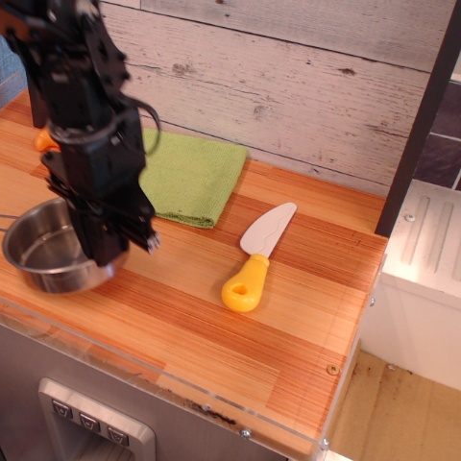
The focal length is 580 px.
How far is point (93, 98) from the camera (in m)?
0.321
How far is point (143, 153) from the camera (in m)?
0.372
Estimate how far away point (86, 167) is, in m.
0.342
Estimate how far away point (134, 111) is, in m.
0.350
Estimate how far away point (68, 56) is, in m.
0.324
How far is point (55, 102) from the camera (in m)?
0.322
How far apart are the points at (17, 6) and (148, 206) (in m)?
0.140
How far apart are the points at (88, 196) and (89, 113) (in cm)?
5.8
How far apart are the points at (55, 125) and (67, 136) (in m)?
0.014
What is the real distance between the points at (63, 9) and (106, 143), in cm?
9.3
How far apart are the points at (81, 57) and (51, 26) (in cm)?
6.4
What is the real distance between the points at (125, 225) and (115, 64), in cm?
9.6
